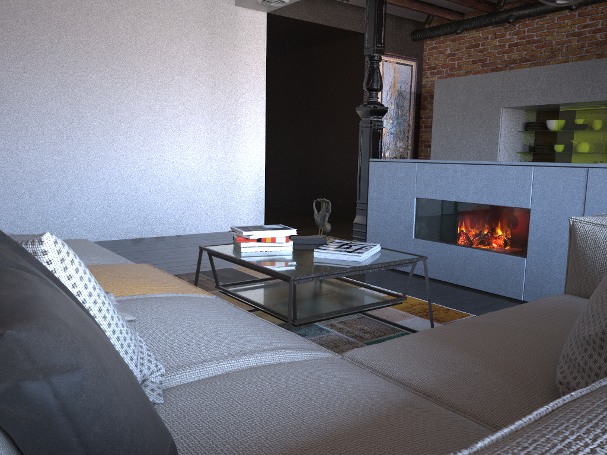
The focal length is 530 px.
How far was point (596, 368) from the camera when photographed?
90 cm

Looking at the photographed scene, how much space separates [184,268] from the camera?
3913 millimetres

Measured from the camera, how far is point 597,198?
2778 mm

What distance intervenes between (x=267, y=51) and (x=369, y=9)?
3963mm

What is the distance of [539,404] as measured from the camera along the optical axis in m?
1.01

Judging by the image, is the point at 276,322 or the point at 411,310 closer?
the point at 276,322

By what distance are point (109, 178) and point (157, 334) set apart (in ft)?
13.6

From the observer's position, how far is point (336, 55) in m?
7.19

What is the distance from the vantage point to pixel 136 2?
497 centimetres

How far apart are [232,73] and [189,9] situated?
2.47ft

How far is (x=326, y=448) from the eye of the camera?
0.78 metres

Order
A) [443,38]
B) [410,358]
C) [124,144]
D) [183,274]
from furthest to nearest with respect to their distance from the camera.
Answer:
1. [443,38]
2. [124,144]
3. [183,274]
4. [410,358]

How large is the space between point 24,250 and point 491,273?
3029 mm

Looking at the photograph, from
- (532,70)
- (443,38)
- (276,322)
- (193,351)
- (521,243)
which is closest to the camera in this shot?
(193,351)

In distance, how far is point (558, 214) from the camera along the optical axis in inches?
116

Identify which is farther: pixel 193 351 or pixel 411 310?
pixel 411 310

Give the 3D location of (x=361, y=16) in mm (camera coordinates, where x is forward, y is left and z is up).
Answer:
(6630, -729, 2708)

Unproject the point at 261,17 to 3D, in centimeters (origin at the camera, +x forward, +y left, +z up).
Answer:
(579, 46, 235)

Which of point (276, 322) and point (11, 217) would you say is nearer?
point (276, 322)

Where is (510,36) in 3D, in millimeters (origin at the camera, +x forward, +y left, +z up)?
(6335, -2490, 2345)

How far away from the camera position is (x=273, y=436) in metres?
0.81

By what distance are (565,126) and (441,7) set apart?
2.22 metres

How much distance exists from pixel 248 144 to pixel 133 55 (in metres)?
1.51
